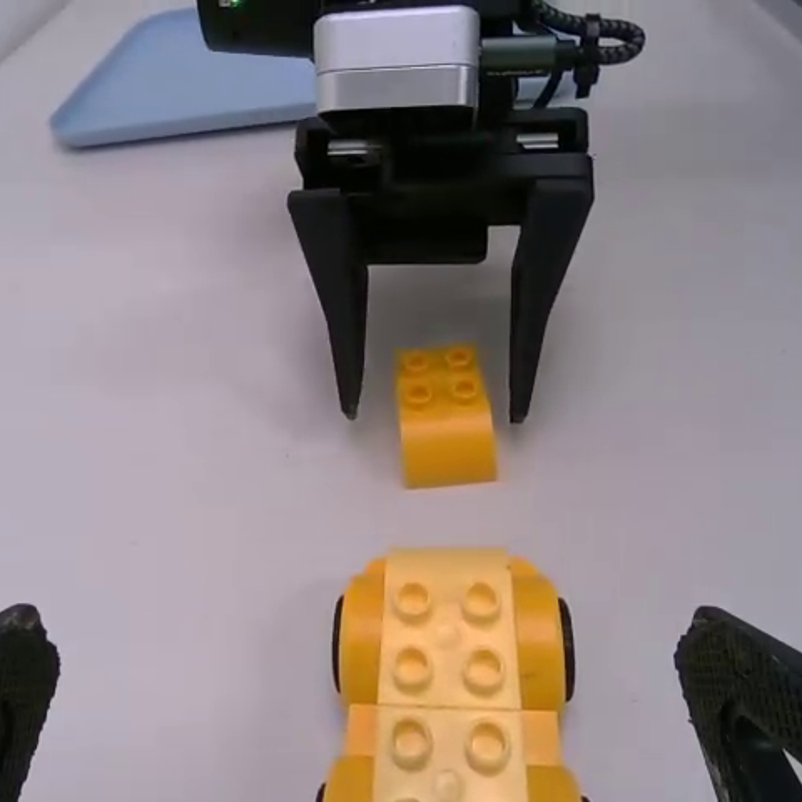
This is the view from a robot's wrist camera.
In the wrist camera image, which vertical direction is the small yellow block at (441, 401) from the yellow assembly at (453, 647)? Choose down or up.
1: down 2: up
2
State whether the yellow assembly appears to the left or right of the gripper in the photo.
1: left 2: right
2
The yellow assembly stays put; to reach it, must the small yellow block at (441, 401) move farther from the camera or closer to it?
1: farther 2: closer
2
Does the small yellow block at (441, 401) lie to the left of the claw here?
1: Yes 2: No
2
